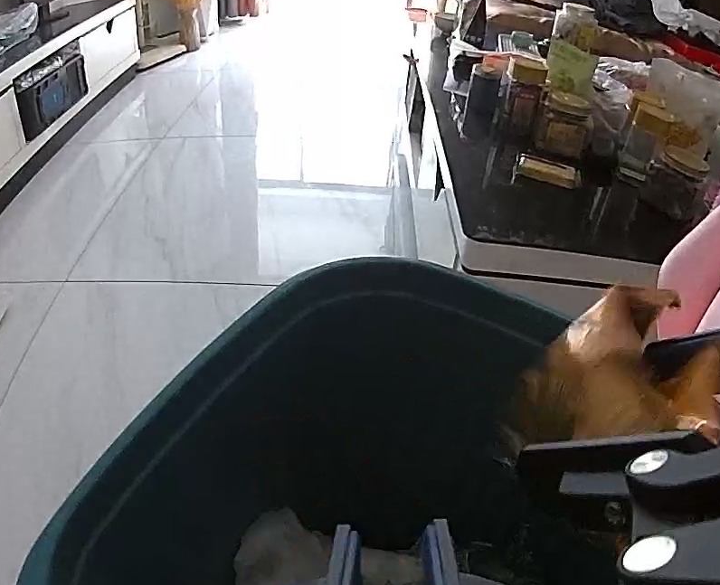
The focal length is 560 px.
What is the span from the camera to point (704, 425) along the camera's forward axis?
0.111 m

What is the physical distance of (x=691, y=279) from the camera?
0.402 m

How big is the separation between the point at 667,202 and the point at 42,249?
1.469 metres

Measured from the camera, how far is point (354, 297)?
0.197 m

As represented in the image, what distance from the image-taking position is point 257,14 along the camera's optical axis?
10.868 ft

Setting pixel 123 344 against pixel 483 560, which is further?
pixel 123 344

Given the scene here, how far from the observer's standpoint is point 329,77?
2.462 m

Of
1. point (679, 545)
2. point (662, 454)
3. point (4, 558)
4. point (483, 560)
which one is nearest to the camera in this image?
point (679, 545)

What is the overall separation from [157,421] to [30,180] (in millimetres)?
1903

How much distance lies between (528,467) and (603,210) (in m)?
0.798

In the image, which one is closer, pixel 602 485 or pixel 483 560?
pixel 602 485

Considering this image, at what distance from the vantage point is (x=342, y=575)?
90 millimetres

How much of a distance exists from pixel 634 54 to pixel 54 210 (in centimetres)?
216.3

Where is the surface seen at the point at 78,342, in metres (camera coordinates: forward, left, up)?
(1.084, 0.604, -0.083)

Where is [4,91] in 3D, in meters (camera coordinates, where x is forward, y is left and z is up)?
(1.421, 1.112, 0.692)

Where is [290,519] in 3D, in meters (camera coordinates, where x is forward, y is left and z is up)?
(0.219, 0.030, -0.094)

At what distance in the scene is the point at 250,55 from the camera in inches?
106.19

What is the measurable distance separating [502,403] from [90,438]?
0.903 metres

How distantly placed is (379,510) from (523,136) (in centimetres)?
87.8

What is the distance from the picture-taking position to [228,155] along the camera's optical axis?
178.9 cm

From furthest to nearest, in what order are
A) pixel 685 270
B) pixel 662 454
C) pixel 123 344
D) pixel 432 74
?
pixel 432 74 → pixel 123 344 → pixel 685 270 → pixel 662 454

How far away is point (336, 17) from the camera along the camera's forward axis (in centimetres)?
347.2
